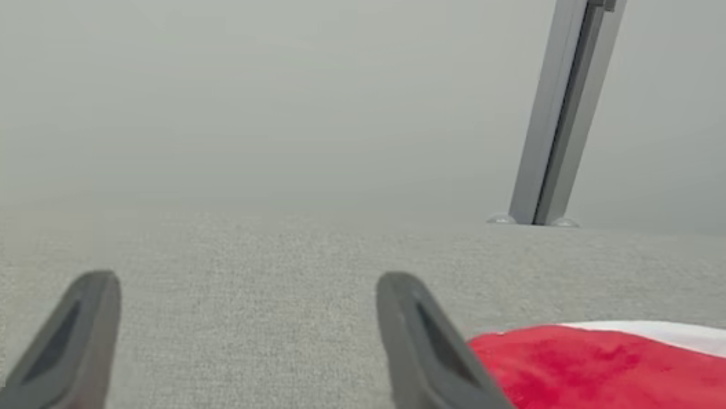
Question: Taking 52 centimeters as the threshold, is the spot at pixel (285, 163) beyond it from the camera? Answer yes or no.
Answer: yes

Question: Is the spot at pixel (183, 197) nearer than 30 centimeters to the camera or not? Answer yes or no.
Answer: no

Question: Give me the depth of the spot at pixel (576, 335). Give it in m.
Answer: 0.289 meters

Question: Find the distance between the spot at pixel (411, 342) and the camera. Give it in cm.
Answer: 8.9 centimeters

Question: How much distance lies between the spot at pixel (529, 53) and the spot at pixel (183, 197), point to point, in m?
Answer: 0.402 meters

